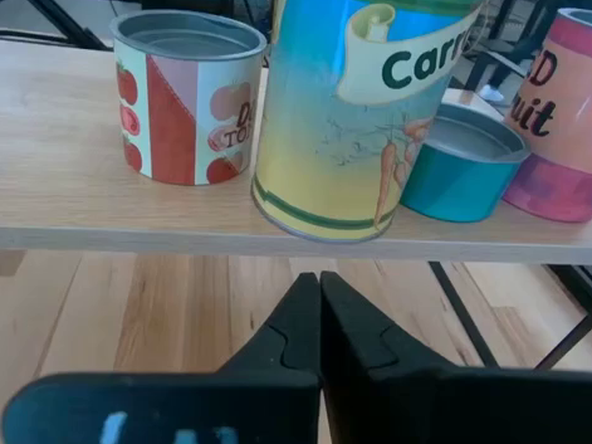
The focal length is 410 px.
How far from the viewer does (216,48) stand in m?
0.180

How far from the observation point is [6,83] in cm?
23.0

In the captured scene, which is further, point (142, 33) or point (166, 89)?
point (142, 33)

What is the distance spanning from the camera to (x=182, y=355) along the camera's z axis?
0.898ft

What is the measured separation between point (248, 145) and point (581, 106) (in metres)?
0.148

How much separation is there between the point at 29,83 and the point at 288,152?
179mm

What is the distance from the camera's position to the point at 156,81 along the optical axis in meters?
0.146

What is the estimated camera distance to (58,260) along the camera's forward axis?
0.321 m

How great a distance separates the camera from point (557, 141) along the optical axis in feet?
0.638

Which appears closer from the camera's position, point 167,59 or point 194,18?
point 167,59

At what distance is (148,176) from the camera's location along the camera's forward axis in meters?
0.180

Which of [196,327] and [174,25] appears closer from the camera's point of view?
[174,25]

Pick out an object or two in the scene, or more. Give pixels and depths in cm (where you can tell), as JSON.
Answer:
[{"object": "tomato can", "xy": [186, 97], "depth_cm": 15.0}, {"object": "pink can", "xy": [588, 113], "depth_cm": 18.4}, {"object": "teal can", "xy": [470, 164], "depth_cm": 17.6}, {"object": "carrot can", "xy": [362, 113]}]

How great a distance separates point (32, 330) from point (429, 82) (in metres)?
0.288

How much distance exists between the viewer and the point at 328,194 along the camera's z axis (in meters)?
0.166

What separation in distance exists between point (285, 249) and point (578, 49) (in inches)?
6.00

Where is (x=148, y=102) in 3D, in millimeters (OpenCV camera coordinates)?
(-56, -45, 152)

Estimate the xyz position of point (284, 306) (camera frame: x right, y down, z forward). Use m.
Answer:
(-0.002, 0.017, 0.082)
